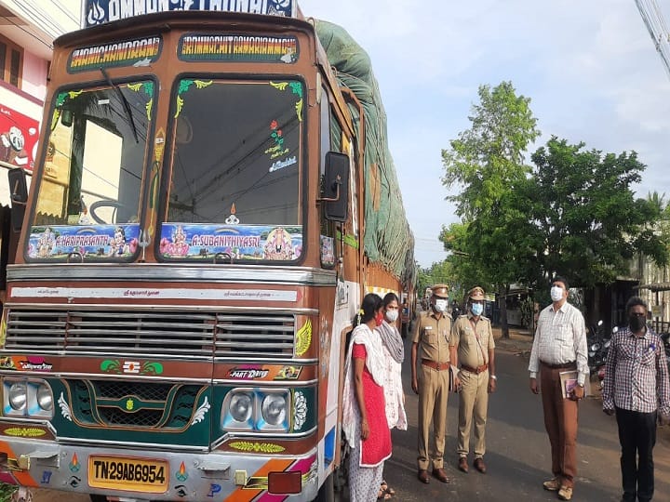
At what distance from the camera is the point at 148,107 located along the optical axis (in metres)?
3.20

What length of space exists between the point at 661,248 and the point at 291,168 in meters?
13.0

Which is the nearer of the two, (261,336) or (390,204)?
(261,336)

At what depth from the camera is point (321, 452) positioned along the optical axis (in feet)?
10.0

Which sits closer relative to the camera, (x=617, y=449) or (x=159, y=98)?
(x=159, y=98)

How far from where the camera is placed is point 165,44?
326 cm

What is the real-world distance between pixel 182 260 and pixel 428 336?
2881 millimetres

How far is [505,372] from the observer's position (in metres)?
12.8

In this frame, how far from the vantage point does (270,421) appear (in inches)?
111

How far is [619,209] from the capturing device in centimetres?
1275

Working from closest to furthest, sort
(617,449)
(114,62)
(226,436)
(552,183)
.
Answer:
(226,436)
(114,62)
(617,449)
(552,183)

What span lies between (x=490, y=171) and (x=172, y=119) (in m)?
20.8

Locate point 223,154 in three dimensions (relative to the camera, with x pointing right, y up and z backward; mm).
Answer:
(-627, 543, -3139)

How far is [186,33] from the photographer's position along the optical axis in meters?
3.25

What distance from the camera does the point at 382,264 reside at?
23.1 ft

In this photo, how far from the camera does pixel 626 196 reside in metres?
12.9

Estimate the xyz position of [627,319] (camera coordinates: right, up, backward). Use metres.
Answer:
(2.32, -0.54, -4.41)

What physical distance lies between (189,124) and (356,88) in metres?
2.45

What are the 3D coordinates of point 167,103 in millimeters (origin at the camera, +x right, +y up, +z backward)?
(-955, 838, -3164)

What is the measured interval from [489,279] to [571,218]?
468cm

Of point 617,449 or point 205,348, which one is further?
point 617,449

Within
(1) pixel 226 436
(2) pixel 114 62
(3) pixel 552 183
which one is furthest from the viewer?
(3) pixel 552 183

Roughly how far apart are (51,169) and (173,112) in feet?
2.87
